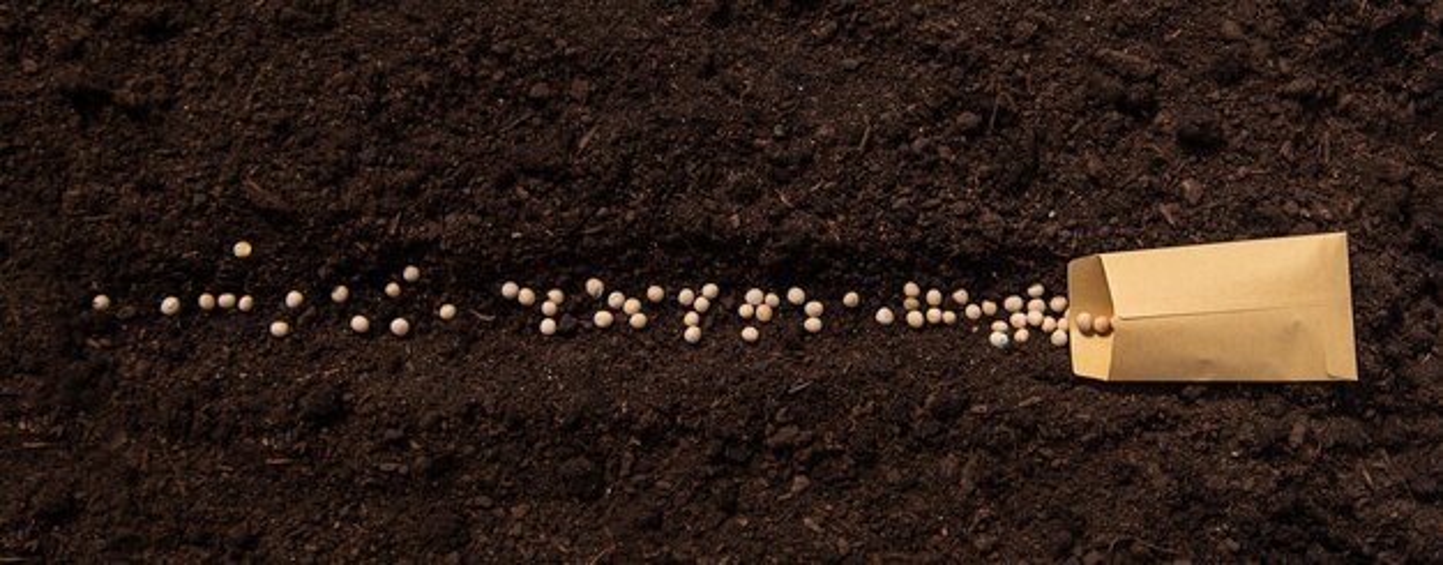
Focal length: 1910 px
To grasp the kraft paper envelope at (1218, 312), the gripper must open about 5.9 centimetres.
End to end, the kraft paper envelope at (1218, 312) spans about 12.5 centimetres.
